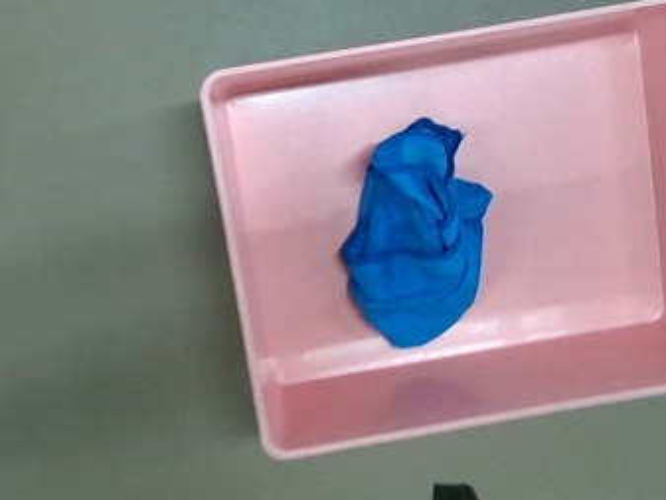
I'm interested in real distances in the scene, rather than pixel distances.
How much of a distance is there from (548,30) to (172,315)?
12.79 inches

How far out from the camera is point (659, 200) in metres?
0.58

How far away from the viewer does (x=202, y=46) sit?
1.710 feet

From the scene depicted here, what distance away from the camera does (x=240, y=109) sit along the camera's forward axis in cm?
53.3

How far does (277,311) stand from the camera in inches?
22.24

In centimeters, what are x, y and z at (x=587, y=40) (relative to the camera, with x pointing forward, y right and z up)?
(55.2, 17.9, 14.8)

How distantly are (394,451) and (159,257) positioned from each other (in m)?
0.23

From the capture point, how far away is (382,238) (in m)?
0.54

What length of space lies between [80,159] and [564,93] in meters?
0.35

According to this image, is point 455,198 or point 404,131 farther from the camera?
point 455,198

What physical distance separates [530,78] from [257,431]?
0.33 meters

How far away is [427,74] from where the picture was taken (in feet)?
1.79

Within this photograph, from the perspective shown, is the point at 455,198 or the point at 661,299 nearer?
the point at 455,198

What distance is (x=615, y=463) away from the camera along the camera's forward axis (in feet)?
2.02

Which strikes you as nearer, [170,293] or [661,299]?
[170,293]

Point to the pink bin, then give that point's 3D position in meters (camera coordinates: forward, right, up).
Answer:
[491, 408], at (0.509, 0.101, -0.102)

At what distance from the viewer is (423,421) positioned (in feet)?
1.65

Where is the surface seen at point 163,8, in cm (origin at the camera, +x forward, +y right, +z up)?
(51.3, -11.7, 16.6)

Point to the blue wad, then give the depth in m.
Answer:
(417,240), 0.538 m
